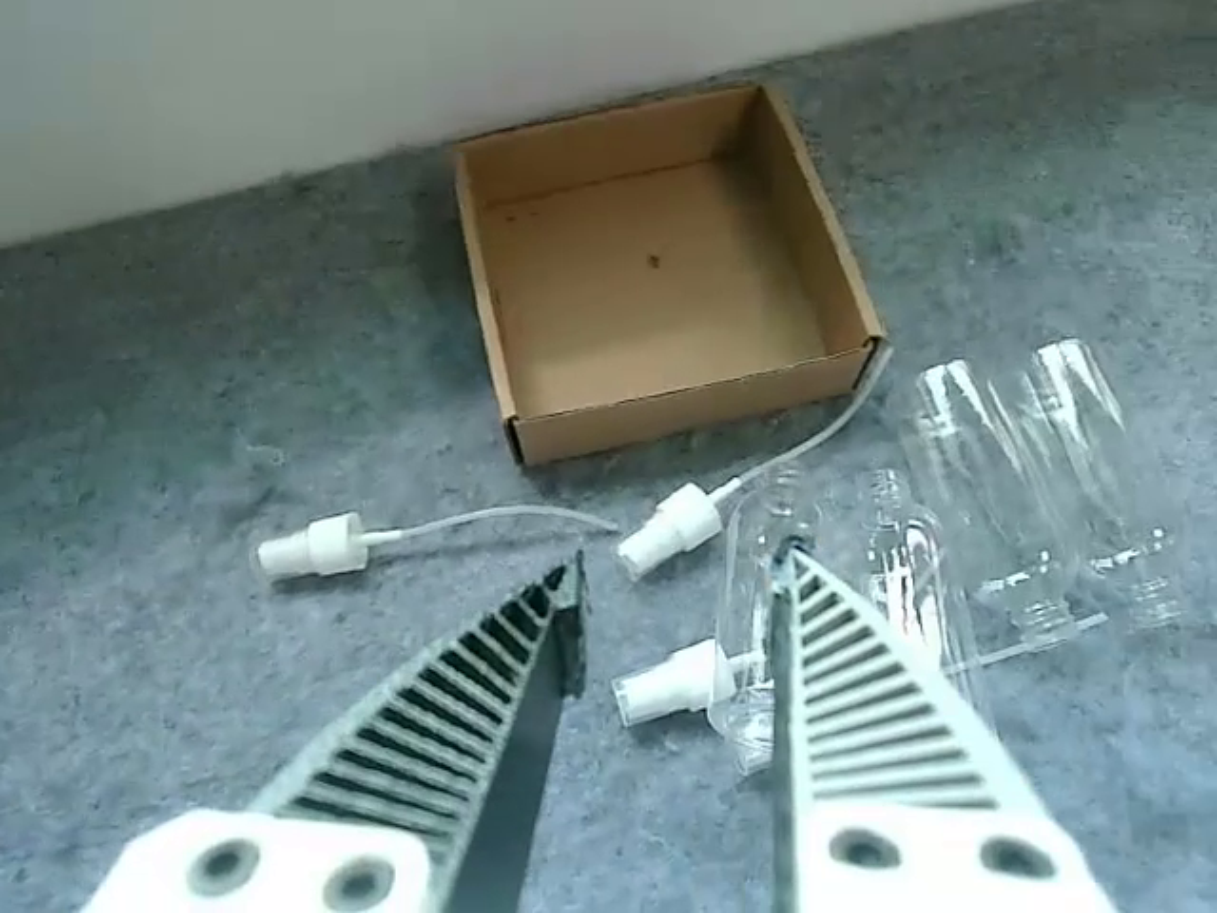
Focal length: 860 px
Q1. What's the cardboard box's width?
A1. 156 millimetres, roughly.

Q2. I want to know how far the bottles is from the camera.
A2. I'd say 353 millimetres.

